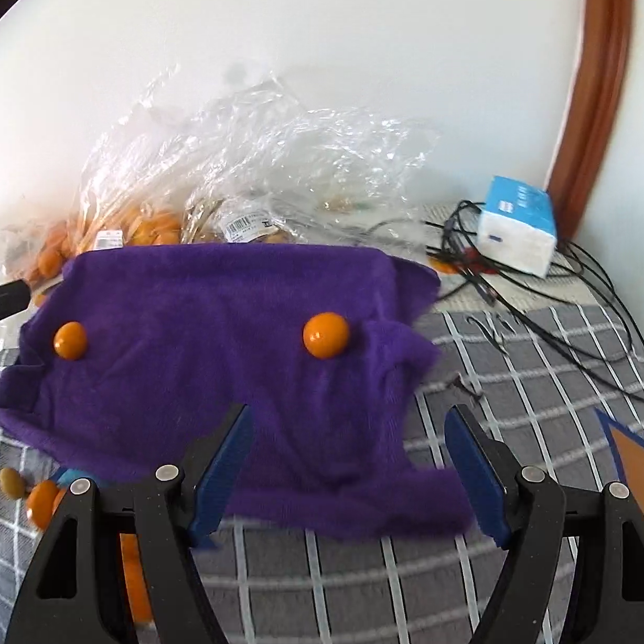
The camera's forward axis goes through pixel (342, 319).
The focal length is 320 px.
What is the 3D position of the blue-and-white tissue pack relative to the camera, given as x, y, z in centimeters with axes x right, y down, z forward?
(17.4, -9.9, 29.4)

